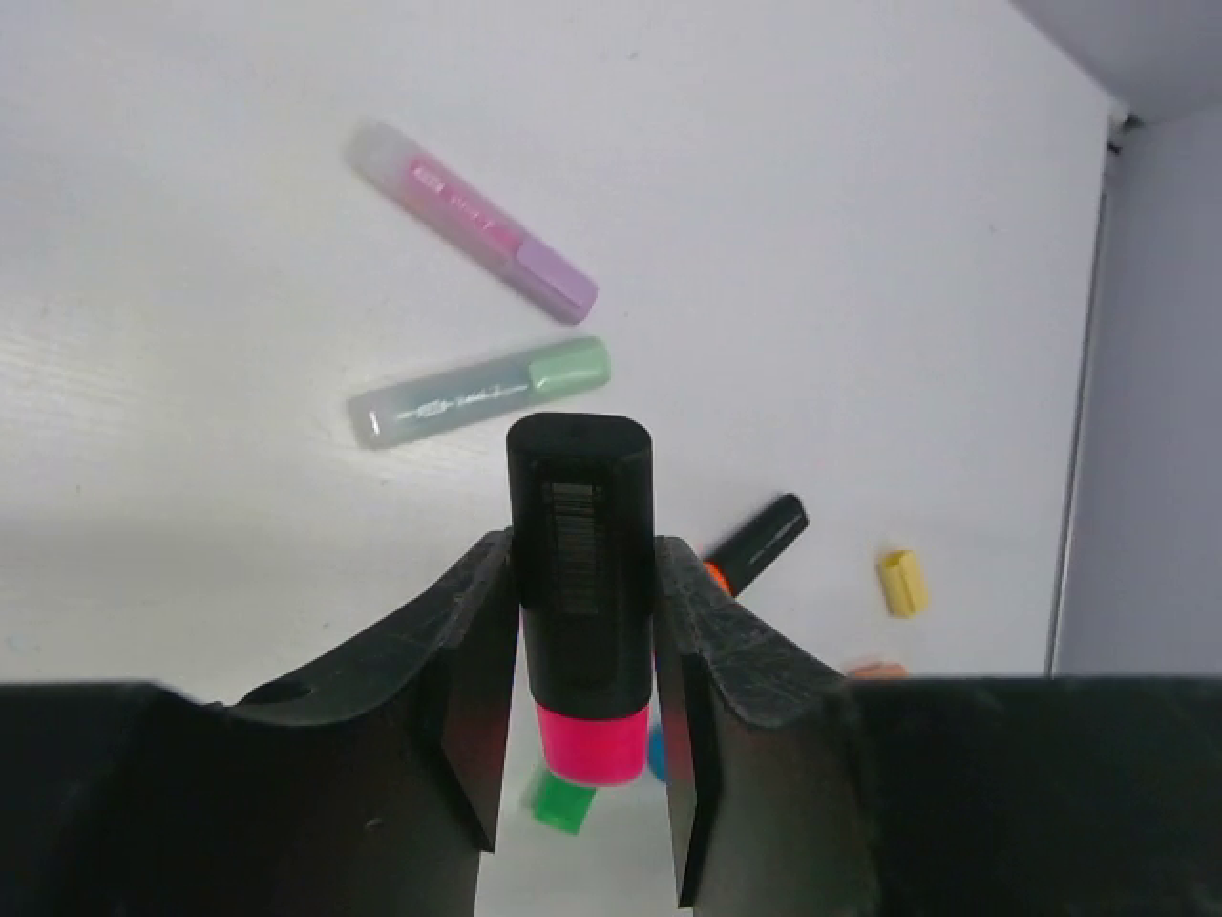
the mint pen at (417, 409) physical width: 2.3 cm.
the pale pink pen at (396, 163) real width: 2.3 cm.
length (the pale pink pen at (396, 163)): 12.0 cm.
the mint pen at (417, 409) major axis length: 11.6 cm.
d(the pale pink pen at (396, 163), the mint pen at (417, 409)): 10.1 cm.
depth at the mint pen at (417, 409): 30.6 cm.
